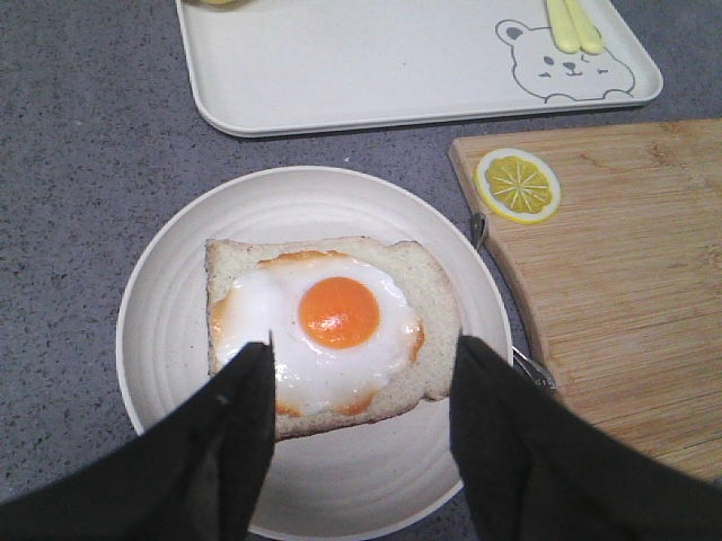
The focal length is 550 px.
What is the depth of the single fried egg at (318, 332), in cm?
27.8
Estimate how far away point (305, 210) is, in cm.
33.1
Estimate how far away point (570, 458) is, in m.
0.07
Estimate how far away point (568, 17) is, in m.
0.48
